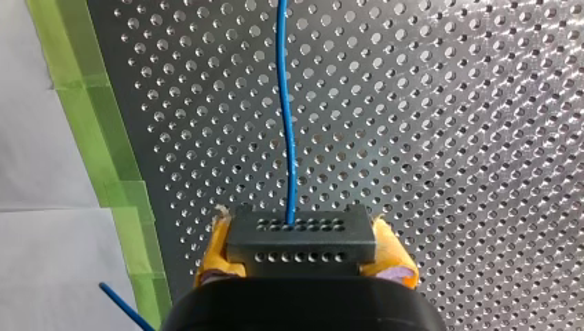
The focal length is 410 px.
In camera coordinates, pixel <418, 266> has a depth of 0.44 m.
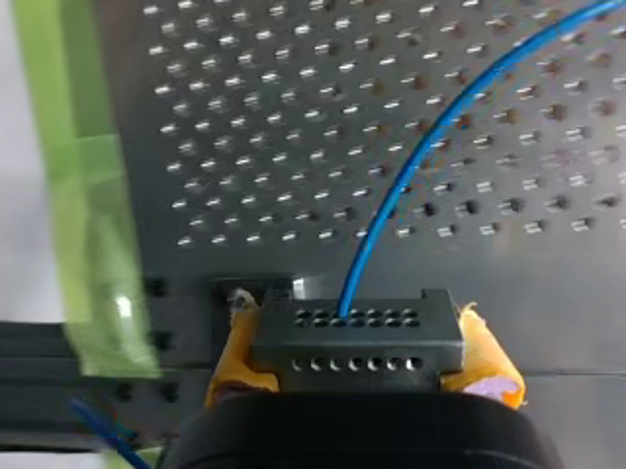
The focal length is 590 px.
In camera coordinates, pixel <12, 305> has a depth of 0.35 m.
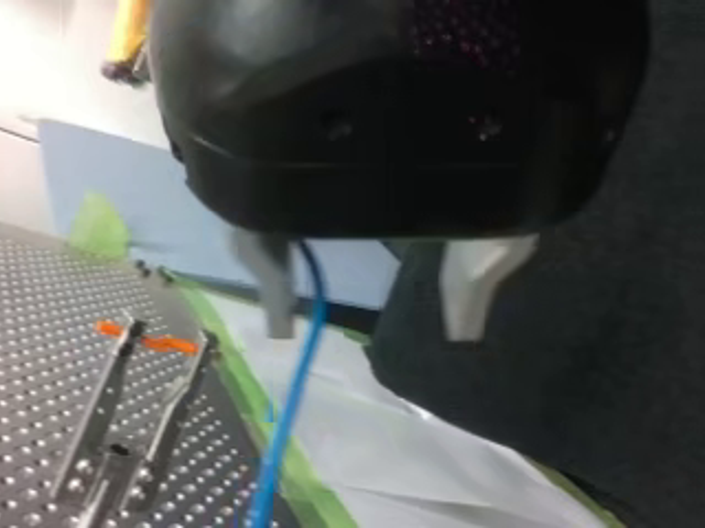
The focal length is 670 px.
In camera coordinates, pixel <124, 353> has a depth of 0.19 m.
